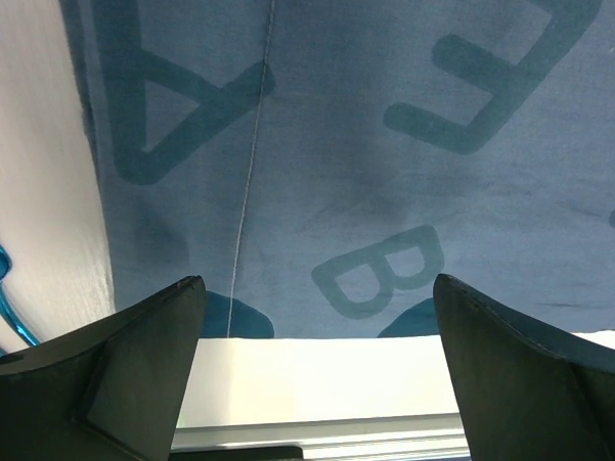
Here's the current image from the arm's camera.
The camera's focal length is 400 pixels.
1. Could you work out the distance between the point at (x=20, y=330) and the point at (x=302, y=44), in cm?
16.8 centimeters
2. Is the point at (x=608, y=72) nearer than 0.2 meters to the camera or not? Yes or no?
yes
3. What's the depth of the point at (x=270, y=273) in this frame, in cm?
17.1 centimeters
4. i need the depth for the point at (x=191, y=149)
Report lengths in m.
0.128 meters
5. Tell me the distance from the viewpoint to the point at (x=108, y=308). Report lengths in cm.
17.8 centimeters
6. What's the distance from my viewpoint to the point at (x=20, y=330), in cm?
17.4 centimeters
